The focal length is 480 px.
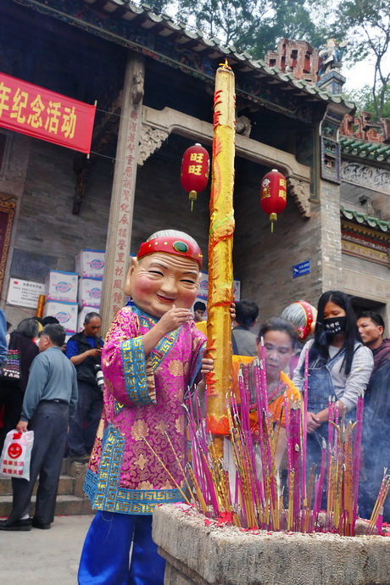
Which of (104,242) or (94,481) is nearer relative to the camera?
(94,481)

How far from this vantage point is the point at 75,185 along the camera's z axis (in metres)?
9.27

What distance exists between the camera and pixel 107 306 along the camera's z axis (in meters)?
5.82

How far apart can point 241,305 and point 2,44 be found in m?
7.60

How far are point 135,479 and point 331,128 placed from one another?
842 centimetres

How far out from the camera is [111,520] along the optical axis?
1742 millimetres

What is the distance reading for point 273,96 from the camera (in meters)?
8.06

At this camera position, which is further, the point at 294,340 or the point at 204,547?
the point at 294,340

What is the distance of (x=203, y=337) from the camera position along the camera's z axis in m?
2.11

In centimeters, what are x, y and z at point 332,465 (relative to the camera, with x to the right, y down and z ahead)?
(35, 44, 121)

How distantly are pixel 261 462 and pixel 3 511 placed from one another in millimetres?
3354

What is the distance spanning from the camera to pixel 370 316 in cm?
309

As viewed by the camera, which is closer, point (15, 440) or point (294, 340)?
point (294, 340)

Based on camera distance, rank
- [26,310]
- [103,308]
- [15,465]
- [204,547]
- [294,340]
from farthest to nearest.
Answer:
[26,310], [103,308], [15,465], [294,340], [204,547]

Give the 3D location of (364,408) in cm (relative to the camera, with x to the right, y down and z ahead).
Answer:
(88, 60, 246)

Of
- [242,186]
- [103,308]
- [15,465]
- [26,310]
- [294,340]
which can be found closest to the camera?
[294,340]

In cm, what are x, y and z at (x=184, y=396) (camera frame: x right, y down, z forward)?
(-4, 43, 197)

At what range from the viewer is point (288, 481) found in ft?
3.91

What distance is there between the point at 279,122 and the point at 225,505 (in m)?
8.80

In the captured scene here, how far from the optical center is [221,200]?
6.05ft

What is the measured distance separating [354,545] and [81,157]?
8.65m

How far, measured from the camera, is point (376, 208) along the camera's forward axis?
10805 mm

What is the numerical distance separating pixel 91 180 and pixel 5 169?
1.61 m
